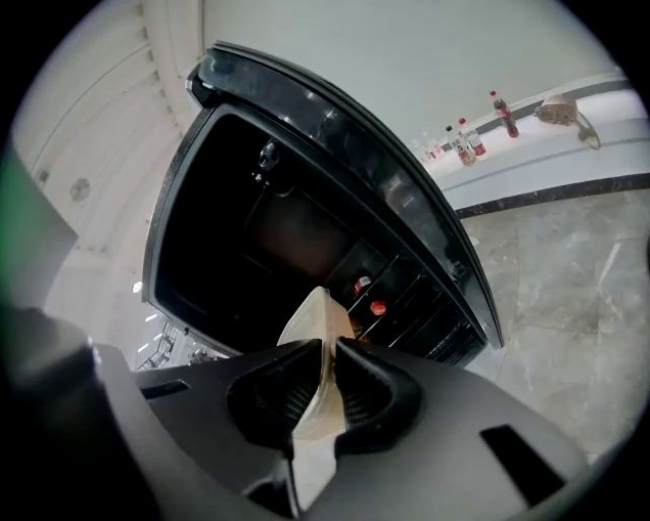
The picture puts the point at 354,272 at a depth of 22.5 inches.
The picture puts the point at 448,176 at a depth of 30.4 inches.
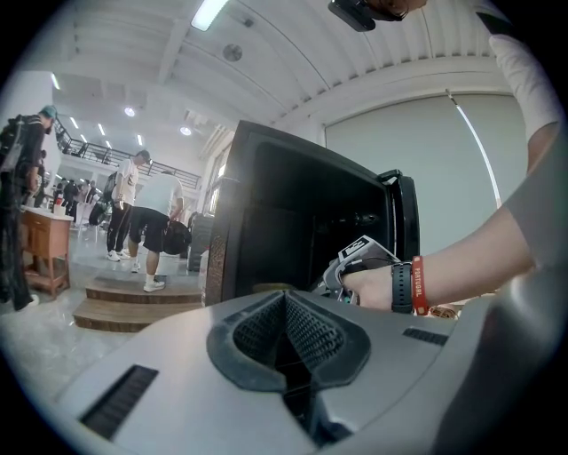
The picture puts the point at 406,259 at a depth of 10.3 inches.
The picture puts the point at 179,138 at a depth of 197.6 inches.
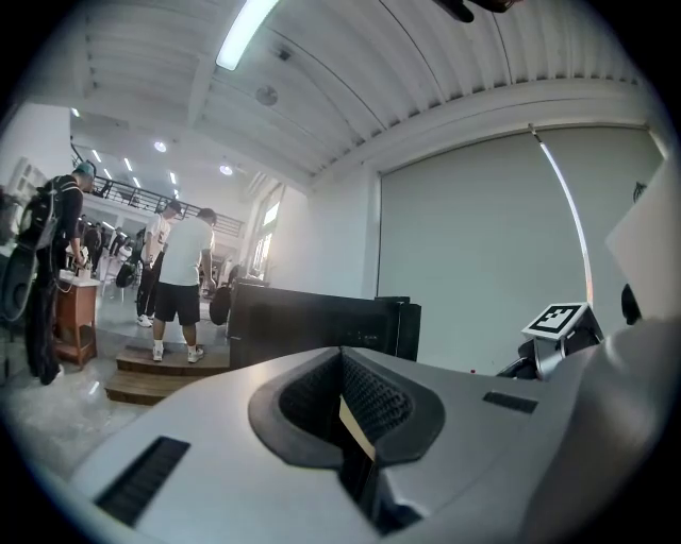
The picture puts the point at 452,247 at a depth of 50.1 inches.
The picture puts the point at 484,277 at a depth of 41.0 inches.
